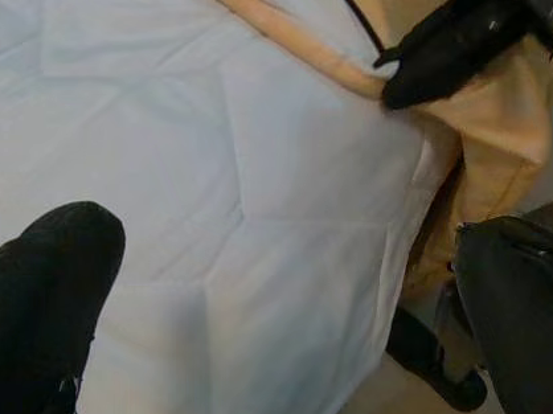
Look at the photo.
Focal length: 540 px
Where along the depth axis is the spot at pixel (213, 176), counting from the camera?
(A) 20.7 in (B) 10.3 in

B

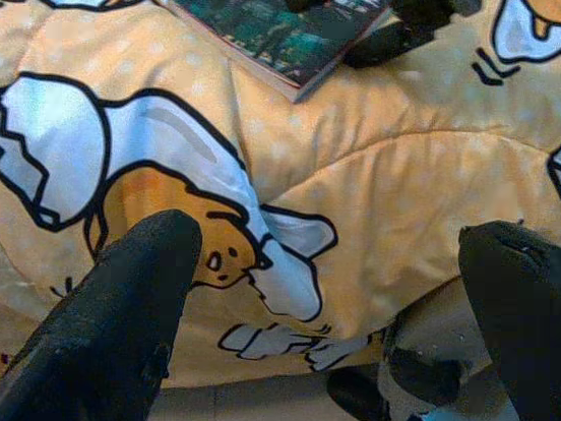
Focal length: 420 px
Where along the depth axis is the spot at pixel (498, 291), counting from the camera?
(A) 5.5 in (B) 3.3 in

B

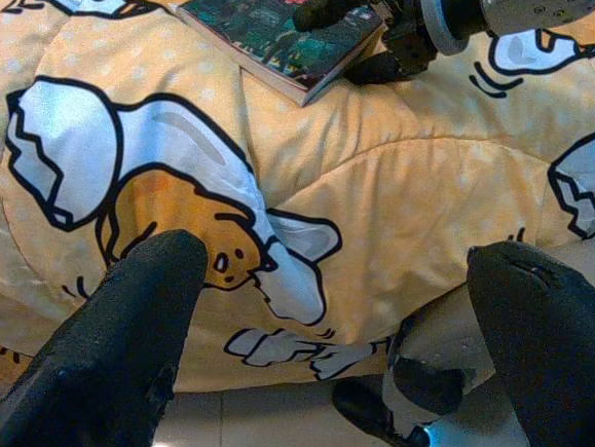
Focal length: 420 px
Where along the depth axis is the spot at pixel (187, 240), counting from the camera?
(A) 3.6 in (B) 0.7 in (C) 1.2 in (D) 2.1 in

A

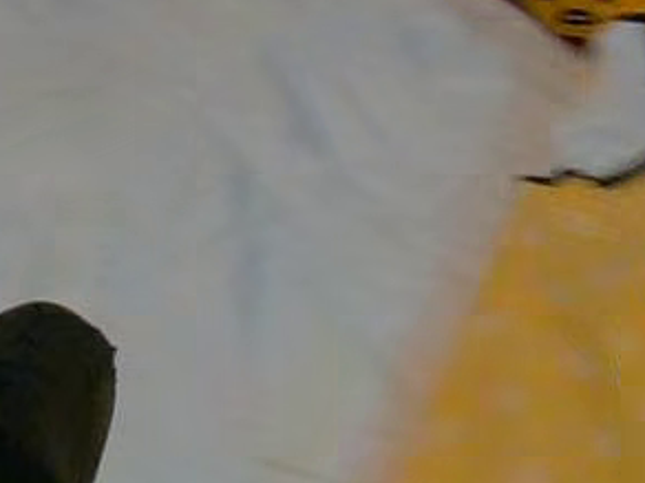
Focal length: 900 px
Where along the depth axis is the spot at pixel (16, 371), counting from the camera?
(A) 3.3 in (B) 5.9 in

A

